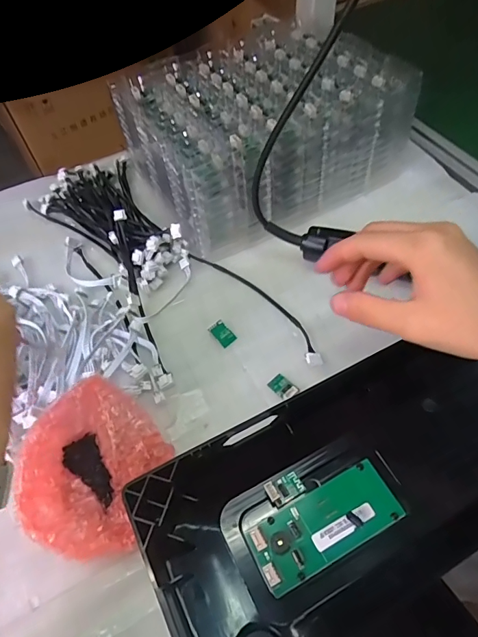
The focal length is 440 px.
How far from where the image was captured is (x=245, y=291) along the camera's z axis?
1.487 feet

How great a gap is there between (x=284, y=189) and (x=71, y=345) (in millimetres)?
280

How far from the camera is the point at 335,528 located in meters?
0.317

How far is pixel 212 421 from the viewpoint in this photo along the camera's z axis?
0.378 m

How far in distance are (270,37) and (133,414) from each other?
48.5 centimetres

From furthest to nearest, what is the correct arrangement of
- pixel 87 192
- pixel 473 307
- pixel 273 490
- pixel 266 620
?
pixel 87 192, pixel 273 490, pixel 266 620, pixel 473 307

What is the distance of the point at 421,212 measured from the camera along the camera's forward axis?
52.3cm

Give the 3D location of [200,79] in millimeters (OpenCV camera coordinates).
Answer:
(-43, -273, 503)

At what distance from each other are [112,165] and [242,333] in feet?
1.051

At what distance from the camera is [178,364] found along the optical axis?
1.329ft

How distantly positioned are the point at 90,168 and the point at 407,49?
3.827ft

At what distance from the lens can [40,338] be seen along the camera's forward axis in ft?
1.337

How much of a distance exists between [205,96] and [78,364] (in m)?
0.317

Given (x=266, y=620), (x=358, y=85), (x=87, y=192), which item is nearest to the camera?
(x=266, y=620)

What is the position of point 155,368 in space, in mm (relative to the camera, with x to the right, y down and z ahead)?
(-75, 45, 396)

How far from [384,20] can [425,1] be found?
128 mm

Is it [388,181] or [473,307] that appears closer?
[473,307]

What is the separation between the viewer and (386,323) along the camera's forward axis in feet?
0.899

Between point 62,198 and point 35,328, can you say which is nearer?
point 35,328

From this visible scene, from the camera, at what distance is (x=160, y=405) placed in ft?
1.256

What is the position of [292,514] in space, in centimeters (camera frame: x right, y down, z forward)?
(3.9, 14.3, 32.2)

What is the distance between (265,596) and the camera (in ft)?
0.977

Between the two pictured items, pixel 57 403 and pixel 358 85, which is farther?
pixel 358 85
